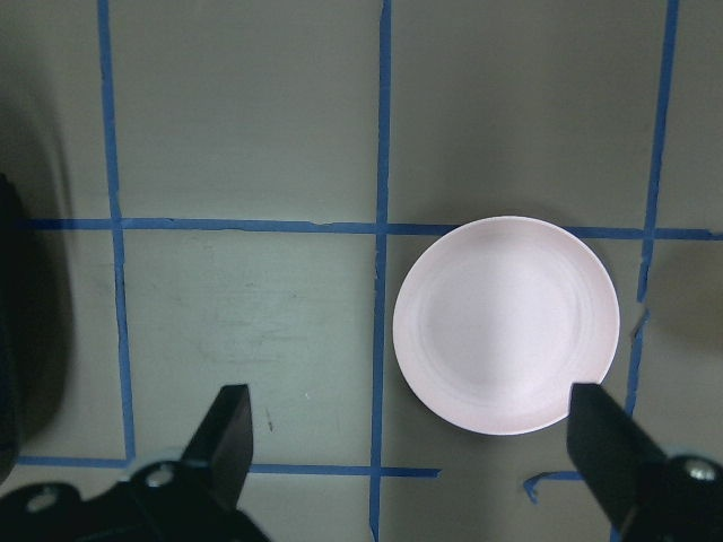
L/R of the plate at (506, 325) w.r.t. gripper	Right
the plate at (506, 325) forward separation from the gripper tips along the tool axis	315mm
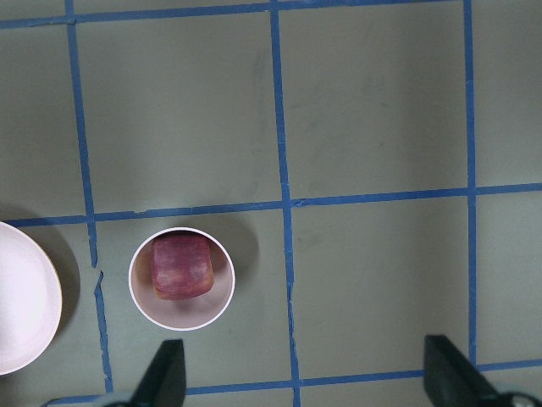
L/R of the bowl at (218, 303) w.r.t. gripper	Left
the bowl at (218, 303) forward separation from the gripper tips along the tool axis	300mm
